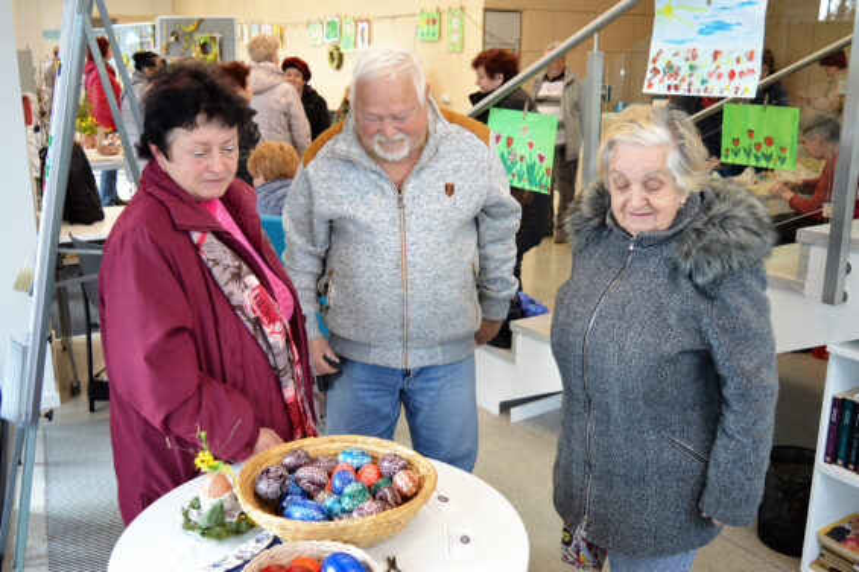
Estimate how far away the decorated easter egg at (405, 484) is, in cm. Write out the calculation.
Opposite edges: (407, 469), (407, 499)
Actual span: about 5.3 cm
Span in pixels = 499 - 469 = 30 px
Focal length: about 760 px
Depth = focal length * actual span / span in pixels = 760 * 5.3 / 30 = 134.3 cm
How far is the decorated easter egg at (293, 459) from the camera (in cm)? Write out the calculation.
Opposite edges: (283, 467), (308, 452)
Actual span: about 5.4 cm
Span in pixels = sqrt((308 - 283)^2 + (467 - 452)^2) = 29 px
Depth = focal length * actual span / span in pixels = 760 * 5.4 / 29 = 141.5 cm
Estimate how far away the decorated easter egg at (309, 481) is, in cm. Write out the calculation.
Opposite edges: (294, 479), (329, 479)
Actual span: about 6.1 cm
Span in pixels = 329 - 294 = 35 px
Depth = focal length * actual span / span in pixels = 760 * 6.1 / 35 = 132.5 cm
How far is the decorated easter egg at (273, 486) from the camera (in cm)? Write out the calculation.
Opposite edges: (271, 465), (271, 502)
Actual span: about 6.5 cm
Span in pixels = 502 - 465 = 37 px
Depth = focal length * actual span / span in pixels = 760 * 6.5 / 37 = 133.5 cm
